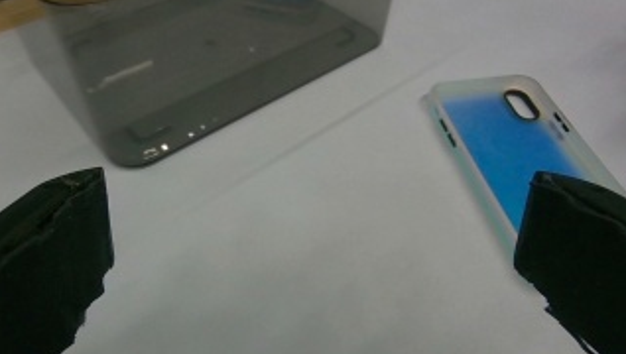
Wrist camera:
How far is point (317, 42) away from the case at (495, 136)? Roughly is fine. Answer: ~12 centimetres
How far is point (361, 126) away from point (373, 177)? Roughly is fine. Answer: ~4 centimetres
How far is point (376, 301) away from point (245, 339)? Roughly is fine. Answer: ~6 centimetres
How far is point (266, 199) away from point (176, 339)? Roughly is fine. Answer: ~8 centimetres
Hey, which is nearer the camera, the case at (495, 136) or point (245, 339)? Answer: point (245, 339)
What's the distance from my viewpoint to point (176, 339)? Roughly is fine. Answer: ~18 centimetres
